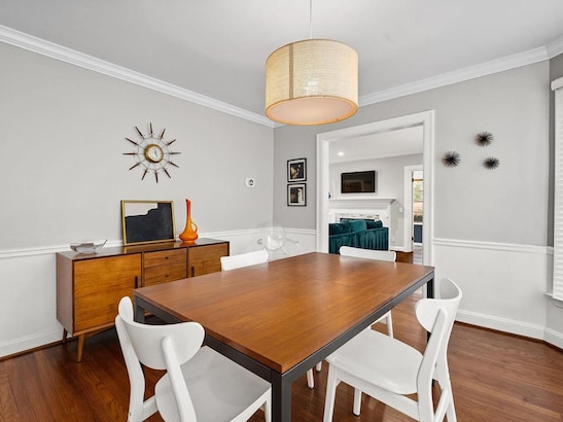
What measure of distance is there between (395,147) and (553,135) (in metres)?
4.21

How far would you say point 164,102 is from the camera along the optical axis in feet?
10.3

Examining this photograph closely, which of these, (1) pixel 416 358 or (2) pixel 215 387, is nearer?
(2) pixel 215 387

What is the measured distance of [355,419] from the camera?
1622mm

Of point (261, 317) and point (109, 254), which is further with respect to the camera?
point (109, 254)

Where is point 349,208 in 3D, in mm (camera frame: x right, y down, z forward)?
(1948, -76, 8513)

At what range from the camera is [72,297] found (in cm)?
209

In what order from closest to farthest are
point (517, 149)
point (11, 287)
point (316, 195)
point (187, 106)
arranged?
point (11, 287), point (517, 149), point (187, 106), point (316, 195)

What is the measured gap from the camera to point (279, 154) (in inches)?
177

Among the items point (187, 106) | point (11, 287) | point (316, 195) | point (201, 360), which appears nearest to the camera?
point (201, 360)

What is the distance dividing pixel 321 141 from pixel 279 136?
2.58 feet

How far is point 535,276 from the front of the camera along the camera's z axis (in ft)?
8.78

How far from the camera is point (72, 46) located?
2.37 meters

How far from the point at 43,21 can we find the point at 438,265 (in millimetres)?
4067

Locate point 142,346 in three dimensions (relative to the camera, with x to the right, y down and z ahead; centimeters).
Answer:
(-44, 43, 90)

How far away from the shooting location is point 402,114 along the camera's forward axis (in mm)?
3364

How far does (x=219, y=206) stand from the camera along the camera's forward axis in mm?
3758

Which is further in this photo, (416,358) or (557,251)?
(557,251)

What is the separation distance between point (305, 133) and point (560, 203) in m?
2.80

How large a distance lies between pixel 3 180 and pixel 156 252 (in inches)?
49.5

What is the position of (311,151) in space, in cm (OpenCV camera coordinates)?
(41, -84, 413)

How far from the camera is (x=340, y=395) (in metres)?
1.83

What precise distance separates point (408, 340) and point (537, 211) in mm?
1609
